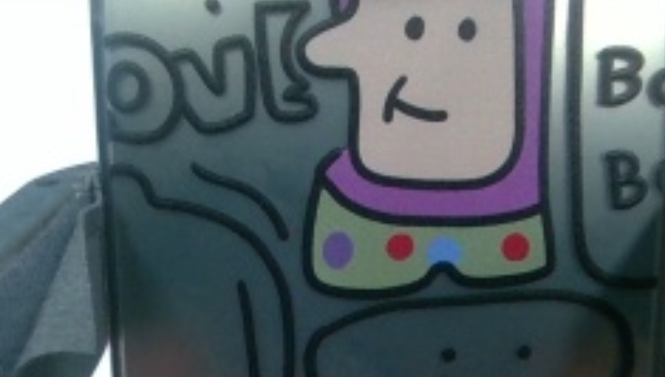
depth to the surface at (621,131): 79 mm
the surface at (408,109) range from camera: 78 mm
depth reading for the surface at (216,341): 83 mm
